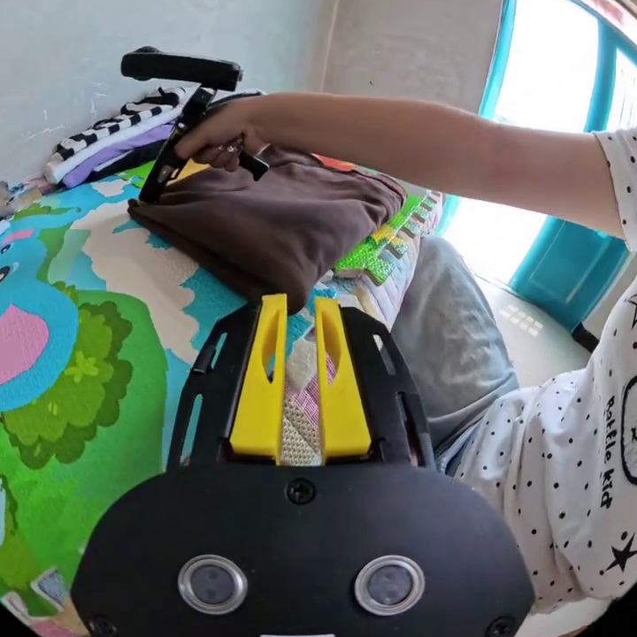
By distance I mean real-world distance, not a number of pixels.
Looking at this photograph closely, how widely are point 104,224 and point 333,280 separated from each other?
0.438m

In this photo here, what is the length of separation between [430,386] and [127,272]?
624 mm

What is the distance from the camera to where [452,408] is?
49.7 centimetres

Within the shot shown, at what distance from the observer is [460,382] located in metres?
0.502

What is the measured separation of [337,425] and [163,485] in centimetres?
5.0

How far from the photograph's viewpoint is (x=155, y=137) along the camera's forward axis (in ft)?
1.890

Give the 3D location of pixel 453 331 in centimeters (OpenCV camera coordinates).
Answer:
(31.9, 3.5, 54.2)

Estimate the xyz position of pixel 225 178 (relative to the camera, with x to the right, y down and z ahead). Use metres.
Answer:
(-0.182, -0.272, 0.414)

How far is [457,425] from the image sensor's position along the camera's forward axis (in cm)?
47.3

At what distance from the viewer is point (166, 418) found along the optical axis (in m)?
0.176

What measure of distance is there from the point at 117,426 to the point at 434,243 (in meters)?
0.726

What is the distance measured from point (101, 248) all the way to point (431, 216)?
736 millimetres

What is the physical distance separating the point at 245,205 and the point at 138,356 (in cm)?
25.1

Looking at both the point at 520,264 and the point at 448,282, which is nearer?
the point at 448,282

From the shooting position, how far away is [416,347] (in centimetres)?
58.2

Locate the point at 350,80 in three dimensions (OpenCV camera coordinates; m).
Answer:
(0.315, -2.059, 1.537)

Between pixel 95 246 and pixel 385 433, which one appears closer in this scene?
pixel 385 433

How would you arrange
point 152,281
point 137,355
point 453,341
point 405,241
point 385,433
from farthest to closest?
point 453,341 > point 405,241 > point 152,281 > point 137,355 > point 385,433

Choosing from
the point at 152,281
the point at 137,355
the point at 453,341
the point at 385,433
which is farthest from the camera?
the point at 453,341

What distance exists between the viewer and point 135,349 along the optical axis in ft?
0.675

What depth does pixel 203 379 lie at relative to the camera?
7.8 cm

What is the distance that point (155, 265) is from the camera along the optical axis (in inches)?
11.24
